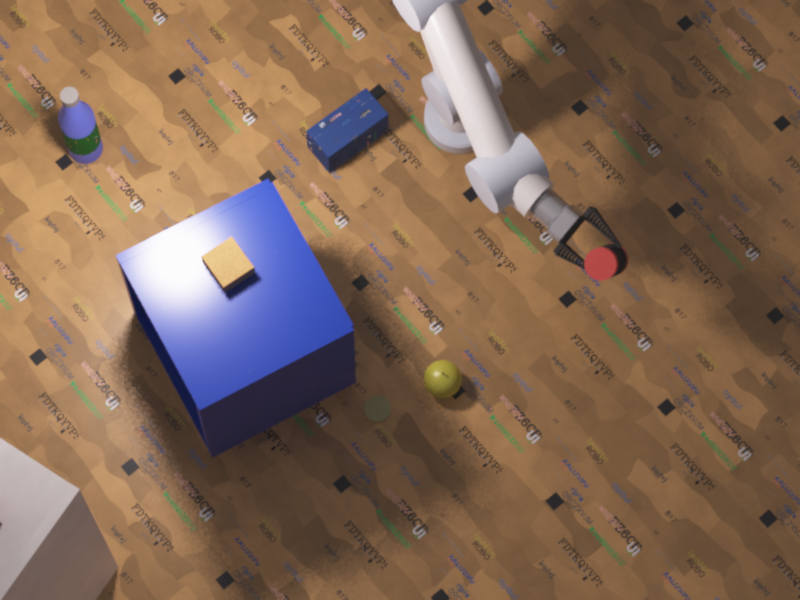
Give the depth of the box located at column 228, row 264 relative to the camera.
=> 3.77 meters
Give the depth of the surface at column 339, row 442 relative to the camera.
=> 4.02 meters
Give the depth of the bottle located at column 79, row 128 relative to the camera.
=> 4.03 meters
